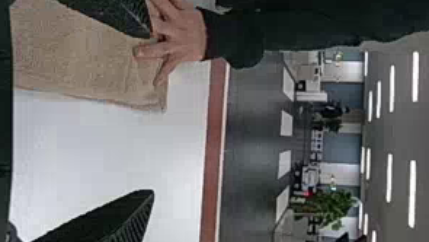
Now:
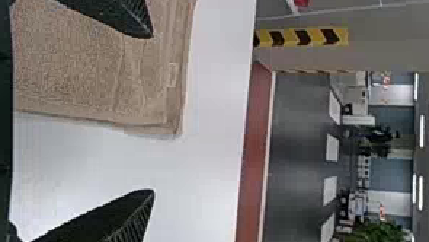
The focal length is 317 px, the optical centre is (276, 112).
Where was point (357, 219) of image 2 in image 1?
[310, 190]
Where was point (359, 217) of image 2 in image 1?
[312, 188]
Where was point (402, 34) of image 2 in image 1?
hidden
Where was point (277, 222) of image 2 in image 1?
[234, 195]
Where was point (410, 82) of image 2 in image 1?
[361, 59]
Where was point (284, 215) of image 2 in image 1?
[241, 188]
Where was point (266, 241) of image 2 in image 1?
[225, 213]
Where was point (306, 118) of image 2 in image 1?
[261, 96]
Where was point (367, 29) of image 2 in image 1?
hidden
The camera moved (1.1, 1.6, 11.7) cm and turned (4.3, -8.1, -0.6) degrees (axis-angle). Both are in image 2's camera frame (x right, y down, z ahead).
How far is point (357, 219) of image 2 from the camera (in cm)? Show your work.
Match in image 1: (310, 190)
Lens distortion: small
Without the rotation = (310, 190) rotated by (-4.3, 8.1, 0.6) degrees = (357, 219)
Disparity in x = 357 − 357 = 0 px, too small to triangulate
Depth ≈ 896.3 cm
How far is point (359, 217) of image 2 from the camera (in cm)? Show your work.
Match in image 1: (312, 188)
Lens distortion: small
Without the rotation = (312, 188) rotated by (-4.3, 8.1, 0.6) degrees = (359, 217)
Disparity in x = 359 − 359 = 0 px, too small to triangulate
Depth ≈ 898.1 cm
